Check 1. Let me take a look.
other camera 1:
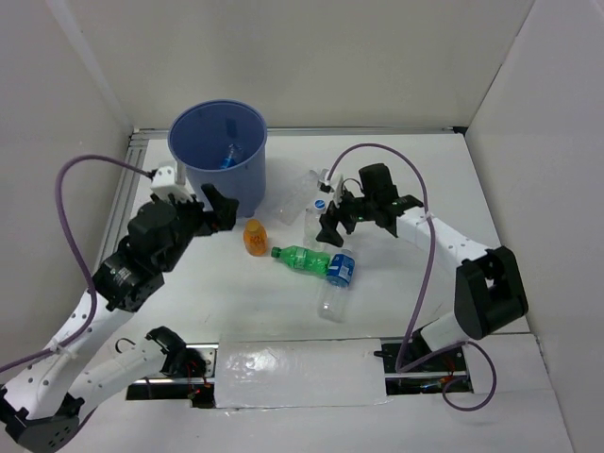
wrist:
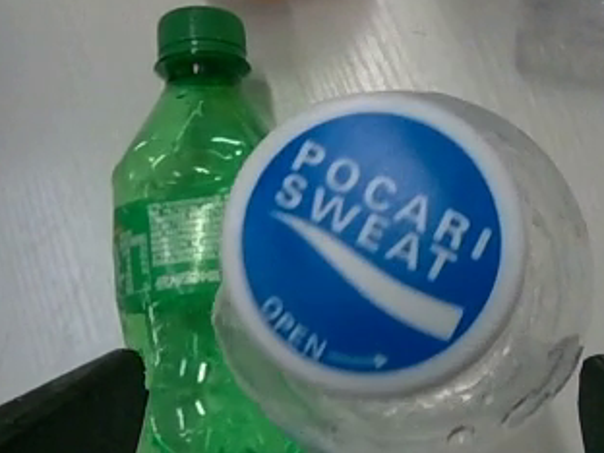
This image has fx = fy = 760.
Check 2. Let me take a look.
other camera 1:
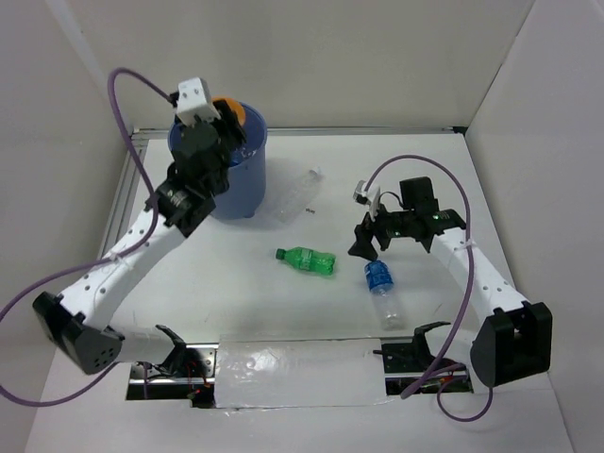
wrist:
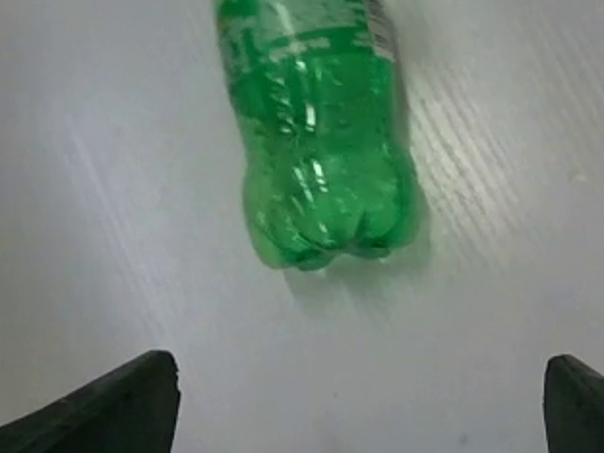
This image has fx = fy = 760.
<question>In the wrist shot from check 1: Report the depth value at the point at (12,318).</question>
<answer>299 mm</answer>
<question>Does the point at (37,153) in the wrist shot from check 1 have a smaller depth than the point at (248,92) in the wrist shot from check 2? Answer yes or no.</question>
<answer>no</answer>
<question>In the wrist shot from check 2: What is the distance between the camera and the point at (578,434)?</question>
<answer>116 mm</answer>
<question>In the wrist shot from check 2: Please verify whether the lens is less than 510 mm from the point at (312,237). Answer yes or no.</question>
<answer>yes</answer>
